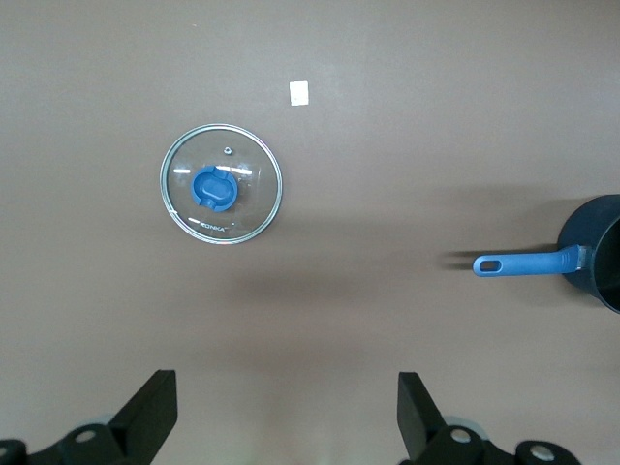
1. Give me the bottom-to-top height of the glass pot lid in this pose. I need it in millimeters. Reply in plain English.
It stands 53 mm high.
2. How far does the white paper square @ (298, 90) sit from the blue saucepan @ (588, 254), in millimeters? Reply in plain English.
Looks like 452 mm.
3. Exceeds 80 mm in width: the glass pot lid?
Yes
